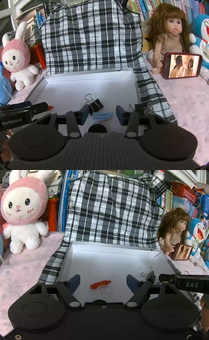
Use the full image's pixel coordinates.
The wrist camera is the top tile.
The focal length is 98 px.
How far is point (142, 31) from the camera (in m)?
0.315
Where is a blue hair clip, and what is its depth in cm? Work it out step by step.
Pixel: (102, 115)
Endpoints: (92, 116), (112, 116)
Apparent size = 112 - 92 = 20 px
True size: about 3.9 cm
Depth = focal length * true size / apparent size = 98 * 3.9 / 20 = 19.1 cm
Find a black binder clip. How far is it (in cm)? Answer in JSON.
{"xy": [94, 103], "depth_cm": 20.5}
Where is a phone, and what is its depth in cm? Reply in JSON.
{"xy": [182, 67], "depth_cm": 22.0}
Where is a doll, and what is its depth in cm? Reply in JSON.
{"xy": [169, 34], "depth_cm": 23.0}
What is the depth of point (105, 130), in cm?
15.5
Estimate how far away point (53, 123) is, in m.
0.068
